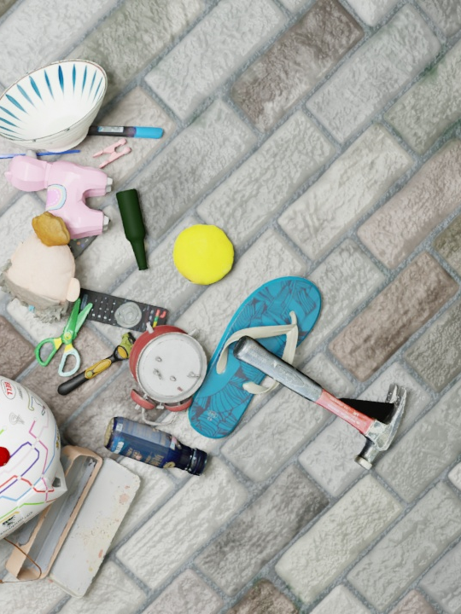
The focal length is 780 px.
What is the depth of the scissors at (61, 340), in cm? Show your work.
Opposite edges: (92, 303), (40, 364)
Actual size across the line of sight ~ 12.3 cm
Apparent size = sqrt((92 - 40)**2 + (364 - 303)**2) = 80 px
Depth = focal length * actual size / apparent size = 780 * 12.3 / 80 = 119.9 cm
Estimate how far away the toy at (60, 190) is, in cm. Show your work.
Opposite edges: (15, 156), (101, 234)
Actual size across the line of sight ~ 17.0 cm
Apparent size = sqrt((101 - 15)**2 + (234 - 156)**2) = 116 px
Depth = focal length * actual size / apparent size = 780 * 17.0 / 116 = 114.3 cm
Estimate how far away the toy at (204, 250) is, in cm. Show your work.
Opposite edges: (172, 253), (234, 253)
Actual size across the line of sight ~ 9.5 cm
Apparent size = 234 - 172 = 62 px
Depth = focal length * actual size / apparent size = 780 * 9.5 / 62 = 119.5 cm
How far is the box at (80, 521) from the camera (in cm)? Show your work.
Opposite edges: (88, 448), (22, 581)
Actual size across the line of sight ~ 22.5 cm
Apparent size = sqrt((88 - 22)**2 + (581 - 448)**2) = 148 px
Depth = focal length * actual size / apparent size = 780 * 22.5 / 148 = 118.6 cm
